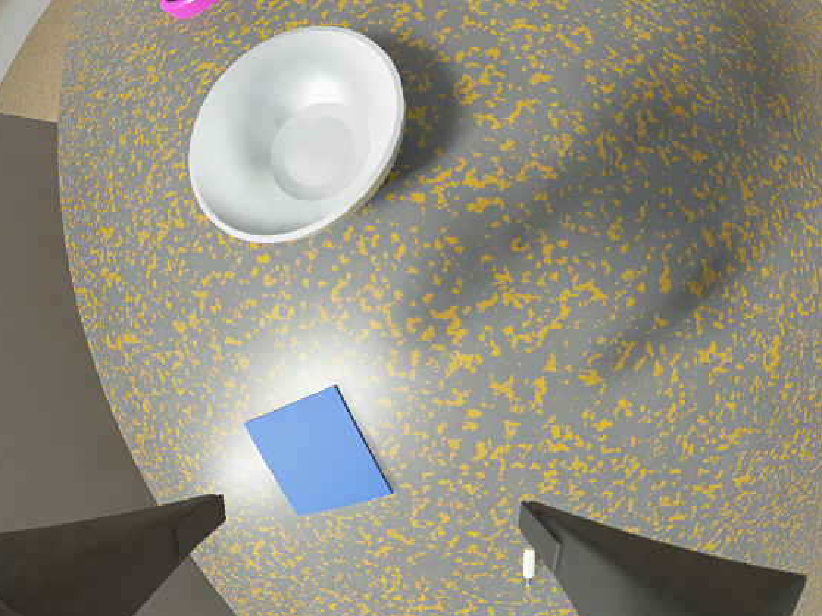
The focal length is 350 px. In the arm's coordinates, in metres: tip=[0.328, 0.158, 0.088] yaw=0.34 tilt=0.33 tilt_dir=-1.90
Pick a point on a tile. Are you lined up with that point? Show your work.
Tile: at (318, 453)
Where the gripper would land: (411, 419)
Gap right in the image ≈ -0.060 m
Gap up in the image ≈ -0.028 m
Image right, in the arm's axes = (cos(yaw), sin(yaw)) = (cos(0.34), sin(0.34)) = (0.943, 0.333)
Image up, in the arm's axes = (-sin(yaw), cos(yaw)) = (-0.333, 0.943)
Move = gap right × image right + gap up × image up = -0.060 × (0.943, 0.333) + (-0.028) × (-0.333, 0.943) = (-0.047, -0.046) m
New position = tip + move = (0.328, 0.158) + (-0.047, -0.046) = (0.281, 0.112) m
Distance to move = √((-0.047)² + (-0.046)²) = 0.066 m
Lined up (within 0.02 m)? 0.066 ≥ 0.02, so no
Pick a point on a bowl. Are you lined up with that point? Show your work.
Bowl: at (297, 134)
Where the gripper would land: (411, 419)
Gap right in the image ≈ -0.066 m
Gap up in the image ≈ 0.169 m
Image right, in the arm's axes = (cos(yaw), sin(yaw)) = (cos(0.34), sin(0.34)) = (0.943, 0.333)
Image up, in the arm's axes = (-sin(yaw), cos(yaw)) = (-0.333, 0.943)
Move = gap right × image right + gap up × image up = -0.066 × (0.943, 0.333) + 0.169 × (-0.333, 0.943) = (-0.119, 0.137) m
New position = tip + move = (0.328, 0.158) + (-0.119, 0.137) = (0.209, 0.295) m
Distance to move = √((-0.119)² + 0.137²) = 0.181 m
Lined up (within 0.02 m)? 0.181 ≥ 0.02, so no
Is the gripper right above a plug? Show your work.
Plug: at (528, 565)
Where the gripper would land: (411, 419)
Gap right in the image ≈ 0.084 m
Gap up in the image ≈ -0.103 m
Image right, in the arm's axes = (cos(yaw), sin(yaw)) = (cos(0.34), sin(0.34)) = (0.943, 0.333)
Image up, in the arm's axes = (-sin(yaw), cos(yaw)) = (-0.333, 0.943)
Move = gap right × image right + gap up × image up = 0.084 × (0.943, 0.333) + (-0.103) × (-0.333, 0.943) = (0.114, -0.069) m
New position = tip + move = (0.328, 0.158) + (0.114, -0.069) = (0.442, 0.089) m
Distance to move = √(0.114² + (-0.069)²) = 0.133 m
Lined up (within 0.02 m)? 0.133 ≥ 0.02, so no
